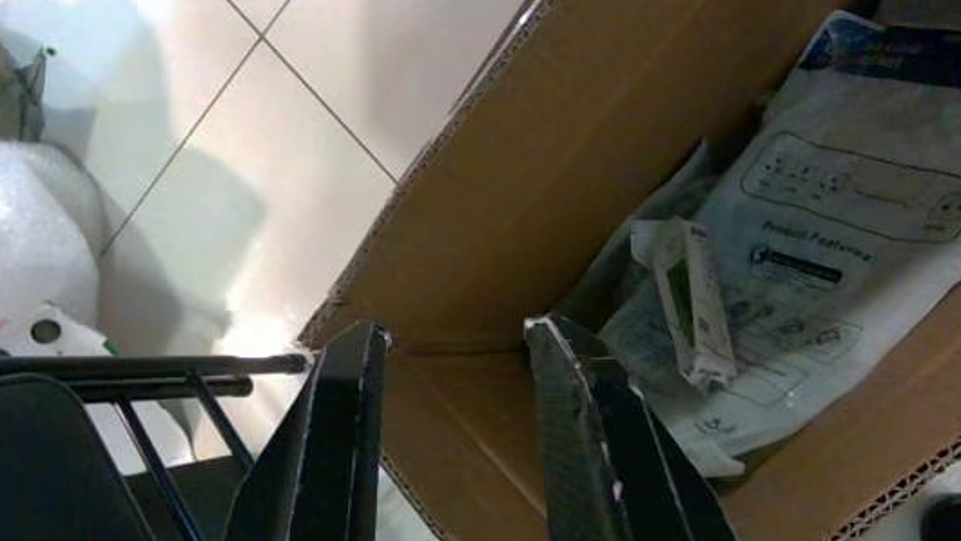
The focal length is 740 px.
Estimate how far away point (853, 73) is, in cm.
44.9
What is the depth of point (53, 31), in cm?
106.1
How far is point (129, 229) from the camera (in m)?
0.931
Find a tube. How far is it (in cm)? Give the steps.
Position in the image: (700, 307)
Opposite edges: (662, 313), (721, 290)
Apparent span = √((721 - 662)² + (313 - 290)²) = 63 px
True span ≈ 3.6 cm
Depth = focal length × true span / apparent span = 740 × 3.6 / 63 = 42.3 cm
